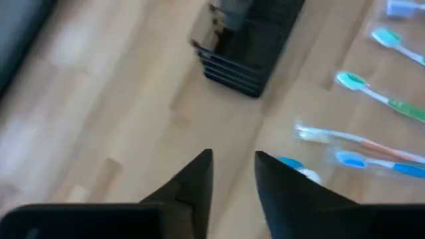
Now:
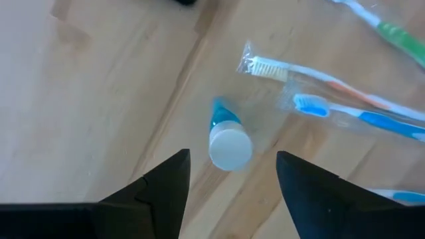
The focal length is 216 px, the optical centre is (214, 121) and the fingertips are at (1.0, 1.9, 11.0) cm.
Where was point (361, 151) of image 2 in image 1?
[403, 197]
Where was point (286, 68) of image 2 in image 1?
[327, 134]
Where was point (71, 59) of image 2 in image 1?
[178, 134]
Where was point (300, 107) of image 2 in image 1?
[343, 160]
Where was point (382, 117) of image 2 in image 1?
[412, 167]
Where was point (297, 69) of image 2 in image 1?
[336, 134]
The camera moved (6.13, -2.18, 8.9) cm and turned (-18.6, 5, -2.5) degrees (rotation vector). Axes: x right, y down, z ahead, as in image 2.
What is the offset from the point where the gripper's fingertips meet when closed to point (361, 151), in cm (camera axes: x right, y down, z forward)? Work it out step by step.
Match in image 1: (403, 197)
Lens distortion: small, but the shift is too small to rely on once the turn is undone
Estimated depth ≈ 24.1 cm
Right of the camera ≈ 16.7 cm
Down from the camera ≈ 3.4 cm
From the fingertips = (right, down, depth) - fingertips = (16.7, 3.4, 24.1) - (1.0, 1.9, 11.0) = (15.7, 1.5, 13.1) cm
Between the fingers? no
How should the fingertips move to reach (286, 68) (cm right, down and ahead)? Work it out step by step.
Match in image 1: (327, 134)
Lens distortion: small
With the camera's turn undone = (327, 134) rotated by (18.6, -5, 2.5) degrees = (308, 68)
Shift in x = 308 - 286 = 22 px
Pixels from centre = 308 - 214 = 94 px
Depth = (focal length * move right - pixels from centre * move ahead) / shift = (216 * 6.13 - 94 * 8.9) / 22 = (1324.08 - 836.6) / 22 = 487.48 / 22 = 22.2 cm
Right of the camera = (x - centre x) * depth / focal length = (286 - 214) * 22.2 / 216 = 7.4 cm
Down from the camera = (y - centre y) * depth / focal length = (68 - 121) * 22.2 / 216 = -5.4 cm
From the fingertips = (right, down, depth) - fingertips = (7.4, -5.4, 22.2) - (1.0, 1.9, 11.0) = (6.4, -7.3, 11.2) cm
Between the fingers? no
